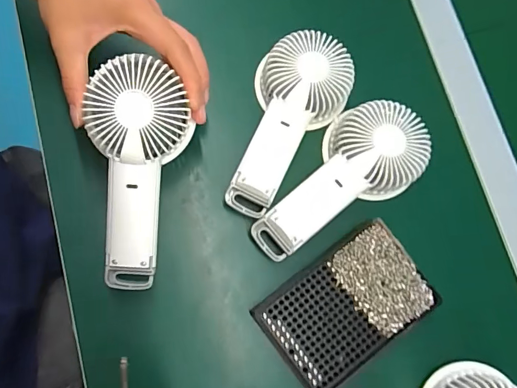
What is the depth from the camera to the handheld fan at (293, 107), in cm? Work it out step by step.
Edges: (342, 43), (224, 200)
Physical span across the line of sight ≈ 18.0 cm
Span in pixels = sqrt((342 - 224)^2 + (200 - 43)^2) = 196 px
Focal length ≈ 400 px
Depth = focal length * physical span / span in pixels = 400 * 18.0 / 196 = 36.7 cm
